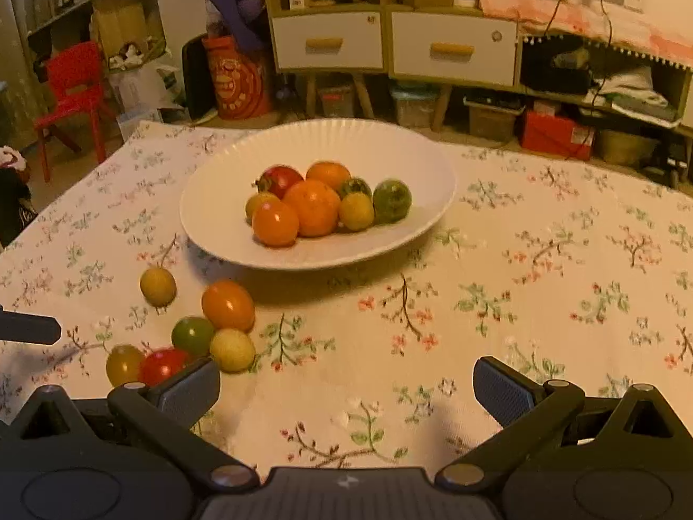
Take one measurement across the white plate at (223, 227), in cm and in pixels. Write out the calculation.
Actual size ≈ 20.5 cm
Edge pixels: (179, 213), (455, 176)
Apparent size = sqrt((455 - 179)^2 + (213 - 176)^2) = 278 px
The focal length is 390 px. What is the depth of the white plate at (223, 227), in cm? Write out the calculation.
Depth = focal length * actual size / apparent size = 390 * 20.5 / 278 = 28.8 cm
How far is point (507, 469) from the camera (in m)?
0.057
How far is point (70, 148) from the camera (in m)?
1.475
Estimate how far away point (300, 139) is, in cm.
35.8
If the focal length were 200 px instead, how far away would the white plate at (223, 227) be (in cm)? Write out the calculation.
Depth = focal length * actual size / apparent size = 200 * 20.5 / 278 = 14.7 cm
